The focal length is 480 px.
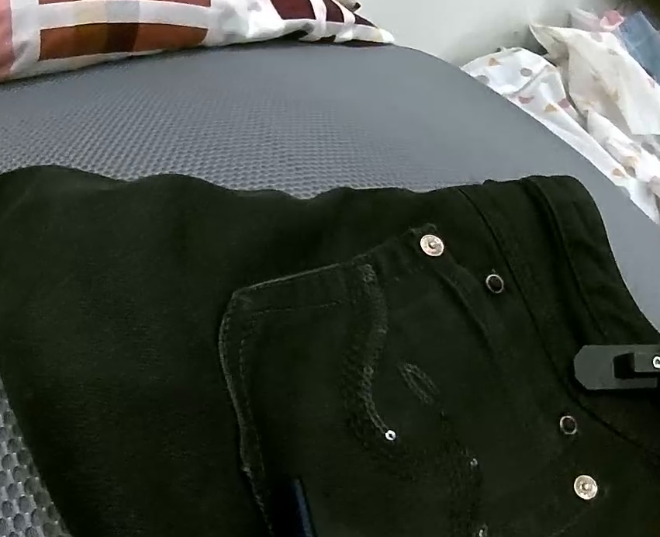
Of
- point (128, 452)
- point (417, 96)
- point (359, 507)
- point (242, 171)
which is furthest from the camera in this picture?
point (417, 96)

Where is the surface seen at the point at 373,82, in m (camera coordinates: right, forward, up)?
(0.052, 0.483, 0.199)

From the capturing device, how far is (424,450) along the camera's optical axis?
137 millimetres

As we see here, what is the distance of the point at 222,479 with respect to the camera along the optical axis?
98mm

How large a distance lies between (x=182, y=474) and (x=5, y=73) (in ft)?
1.226

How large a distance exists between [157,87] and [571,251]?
312 millimetres

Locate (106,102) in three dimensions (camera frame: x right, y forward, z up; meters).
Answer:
(-0.155, 0.309, 0.129)

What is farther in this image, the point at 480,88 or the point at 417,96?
the point at 480,88

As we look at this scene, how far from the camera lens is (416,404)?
14.6 cm

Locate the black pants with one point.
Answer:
(237, 319)

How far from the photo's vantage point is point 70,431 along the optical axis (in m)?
0.088

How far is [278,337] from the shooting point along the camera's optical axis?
142mm

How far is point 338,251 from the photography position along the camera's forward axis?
0.172 metres

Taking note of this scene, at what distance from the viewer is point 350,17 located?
56.2 centimetres

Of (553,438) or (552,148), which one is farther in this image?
(552,148)

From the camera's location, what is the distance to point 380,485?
0.125 metres

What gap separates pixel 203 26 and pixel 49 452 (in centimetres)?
43.0

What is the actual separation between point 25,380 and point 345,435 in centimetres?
8.9
